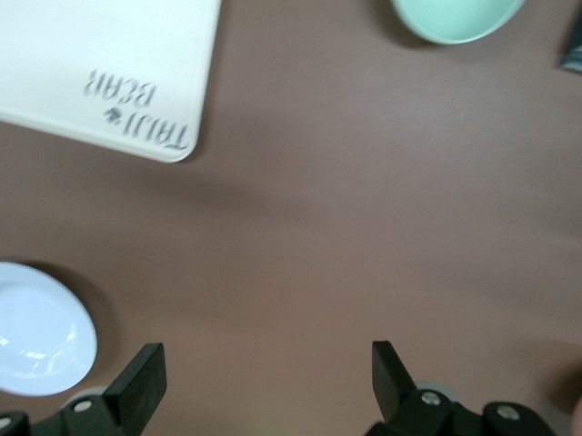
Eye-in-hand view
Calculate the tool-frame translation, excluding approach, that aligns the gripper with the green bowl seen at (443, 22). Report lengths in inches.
The gripper should go 6.8 inches to the right and 9.6 inches up.
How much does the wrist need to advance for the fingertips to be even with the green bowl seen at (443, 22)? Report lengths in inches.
Something like 9.3 inches.
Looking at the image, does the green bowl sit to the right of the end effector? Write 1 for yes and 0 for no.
1
